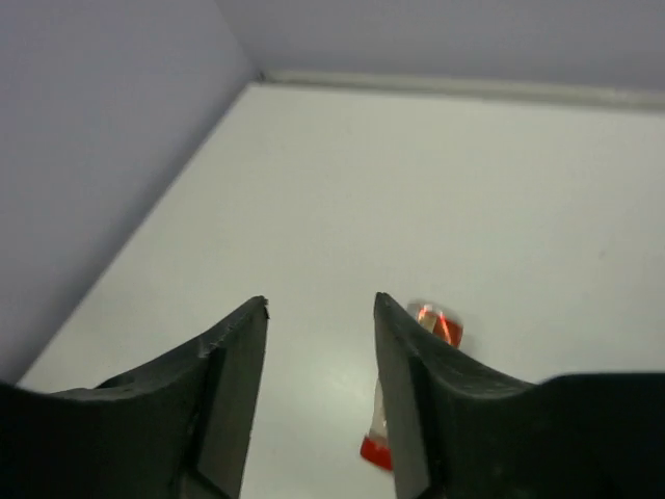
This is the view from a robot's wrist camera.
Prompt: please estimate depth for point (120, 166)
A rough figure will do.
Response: 68 cm

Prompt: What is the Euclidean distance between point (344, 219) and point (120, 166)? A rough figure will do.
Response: 39 cm

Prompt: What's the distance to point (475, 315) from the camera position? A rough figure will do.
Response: 44 cm

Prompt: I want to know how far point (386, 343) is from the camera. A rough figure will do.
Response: 12 cm

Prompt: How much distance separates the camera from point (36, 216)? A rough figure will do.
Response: 60 cm

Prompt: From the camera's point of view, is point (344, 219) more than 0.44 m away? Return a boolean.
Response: true

